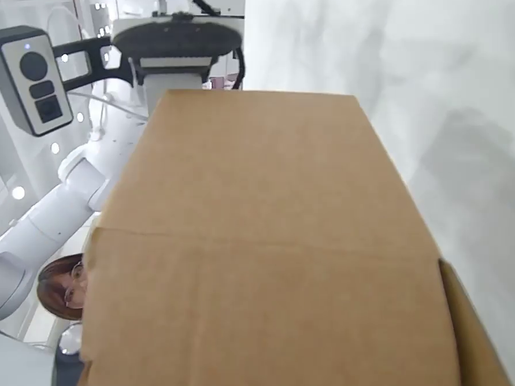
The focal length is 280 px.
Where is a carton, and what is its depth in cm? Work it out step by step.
Position in the image: (265, 278)
Edge pixels: (93, 230), (480, 326)
Size in the image = √((480 − 93)² + (326 − 230)²) = 399 px
Physical size ≈ 8.1 cm
Distance from the camera = focal length × physical size ÷ size in the image = 280 × 8.1 ÷ 399 = 5.7 cm
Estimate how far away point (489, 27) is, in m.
0.096
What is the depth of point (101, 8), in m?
6.215
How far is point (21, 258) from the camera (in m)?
0.469
